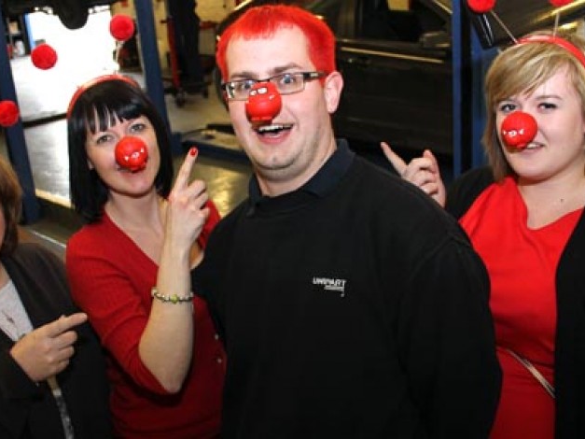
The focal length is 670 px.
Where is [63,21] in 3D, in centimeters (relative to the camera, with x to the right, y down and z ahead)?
(-177, -153, 513)

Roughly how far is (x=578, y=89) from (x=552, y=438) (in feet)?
2.54

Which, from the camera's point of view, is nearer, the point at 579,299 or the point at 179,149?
the point at 579,299

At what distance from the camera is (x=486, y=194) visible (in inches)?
67.1

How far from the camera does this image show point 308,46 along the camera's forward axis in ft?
4.36

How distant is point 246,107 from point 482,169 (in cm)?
79

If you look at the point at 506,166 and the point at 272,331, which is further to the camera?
the point at 506,166

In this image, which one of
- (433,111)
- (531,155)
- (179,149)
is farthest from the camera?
(179,149)

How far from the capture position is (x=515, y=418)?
1554mm

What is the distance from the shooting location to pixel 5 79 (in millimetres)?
5069

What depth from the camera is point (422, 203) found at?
4.04ft

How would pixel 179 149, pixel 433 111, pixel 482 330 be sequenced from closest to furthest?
pixel 482 330
pixel 433 111
pixel 179 149

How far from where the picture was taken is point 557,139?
1474 millimetres

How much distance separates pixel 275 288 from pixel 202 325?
1.61 feet

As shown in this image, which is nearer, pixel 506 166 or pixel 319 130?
pixel 319 130

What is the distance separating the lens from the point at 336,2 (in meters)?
5.04

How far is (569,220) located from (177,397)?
1051 millimetres

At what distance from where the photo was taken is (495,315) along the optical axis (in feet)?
4.99

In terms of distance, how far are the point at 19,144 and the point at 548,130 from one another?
15.3ft

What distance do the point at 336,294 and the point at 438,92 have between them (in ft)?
11.7

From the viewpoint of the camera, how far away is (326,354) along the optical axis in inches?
50.3

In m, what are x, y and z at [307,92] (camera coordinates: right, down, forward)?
(0.03, -0.25, 1.32)

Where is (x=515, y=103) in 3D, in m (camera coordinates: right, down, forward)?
(0.51, -0.26, 1.53)
